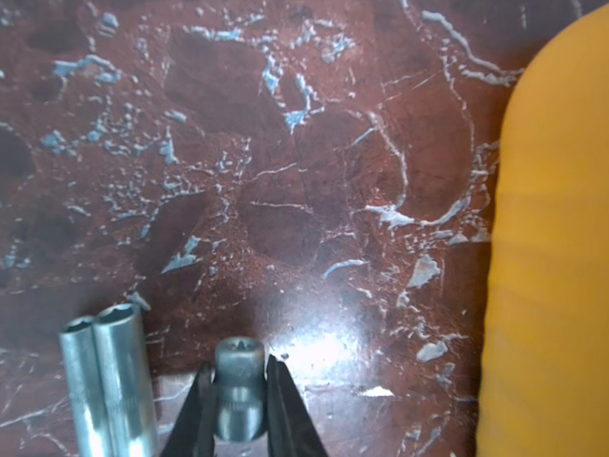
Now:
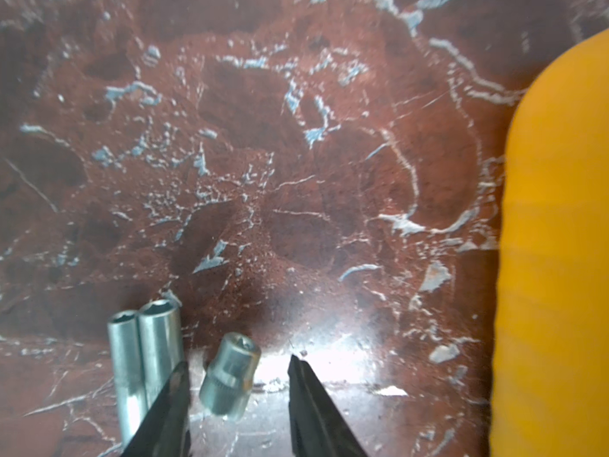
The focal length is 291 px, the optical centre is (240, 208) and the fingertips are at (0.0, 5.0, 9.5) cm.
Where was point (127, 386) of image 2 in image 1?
[83, 401]
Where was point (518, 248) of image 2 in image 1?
[510, 241]
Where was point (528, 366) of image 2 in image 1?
[517, 364]
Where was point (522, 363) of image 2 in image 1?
[512, 361]
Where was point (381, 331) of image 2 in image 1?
[367, 330]
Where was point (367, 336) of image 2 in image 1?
[352, 336]
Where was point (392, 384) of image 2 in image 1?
[378, 384]
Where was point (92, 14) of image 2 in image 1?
out of view
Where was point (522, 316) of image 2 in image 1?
[513, 313]
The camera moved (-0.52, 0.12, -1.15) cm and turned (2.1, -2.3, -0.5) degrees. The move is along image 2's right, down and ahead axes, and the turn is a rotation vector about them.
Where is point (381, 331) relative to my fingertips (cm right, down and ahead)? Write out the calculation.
In image 1: (367, 330)
Lens distortion: small
Corrected for the turn = (367, 330) rotated by (-2.1, 2.3, 0.5) degrees = (382, 346)
Disparity in y = 346 - 331 = 15 px
Pixels from centre = 346 - 208 = 138 px
Depth = (focal length × move down - pixels from centre × move ahead) / disparity = (291 × 0.12 - 138 × (-1.15)) / 15 = (34.92 - (-158.7)) / 15 = 193.62 / 15 = 12.9 cm
Right of the camera ≈ 6.3 cm
Down from the camera ≈ 5.1 cm
Offset = (right, down, depth) - fingertips = (6.3, 5.1, 12.9) - (0.0, 5.0, 9.5) = (6.3, 0.1, 3.4) cm
Is that point where the fingertips would close? no
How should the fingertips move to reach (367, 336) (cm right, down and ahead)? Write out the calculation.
In image 1: (352, 336)
Lens distortion: small
Corrected for the turn = (352, 336) rotated by (-2.1, 2.3, 0.5) degrees = (367, 352)
Disparity in y = 352 - 336 = 16 px
Pixels from centre = 352 - 208 = 144 px
Depth = (focal length × move down - pixels from centre × move ahead) / disparity = (291 × 0.12 - 144 × (-1.15)) / 16 = (34.92 - (-165.6)) / 16 = 200.52 / 16 = 12.5 cm
Right of the camera ≈ 5.5 cm
Down from the camera ≈ 5.2 cm
Offset = (right, down, depth) - fingertips = (5.5, 5.2, 12.5) - (0.0, 5.0, 9.5) = (5.5, 0.2, 3.0) cm
Is that point where the fingertips would close? no
